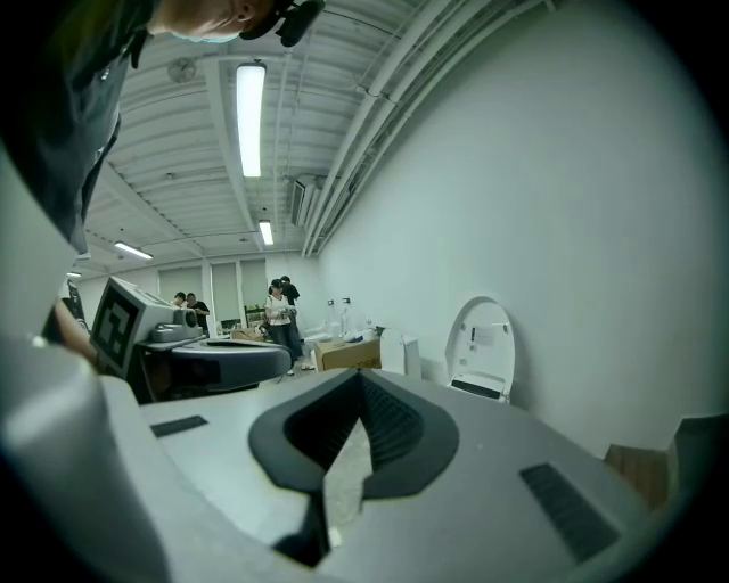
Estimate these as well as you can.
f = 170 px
Is it the surface at x=222, y=205 or the surface at x=230, y=259 that's farther from the camera? Tell me briefly.
=> The surface at x=230, y=259.
farther from camera: the surface at x=375, y=286 or the surface at x=227, y=150? Answer in a sentence.
=> The surface at x=375, y=286 lies farther out.
Estimate depth: the surface at x=398, y=293. Give it in meters. A rough figure will do. Answer in a sentence.
=> That's 1.8 m.
Does the camera see the surface at x=391, y=292 from a shorter distance than the surface at x=221, y=214? (yes/no)
=> Yes
Estimate how far the surface at x=222, y=205 lies from the surface at x=375, y=286 in the physical scene. Give it in meters. A rough figure will do. Tell me briefly.
=> Straight line: 2.9 m.
Find the distance between the surface at x=391, y=292 and the surface at x=221, y=214. Give it in meters. A rough figure will do. Tell me briefly.
=> Close to 3.2 m.
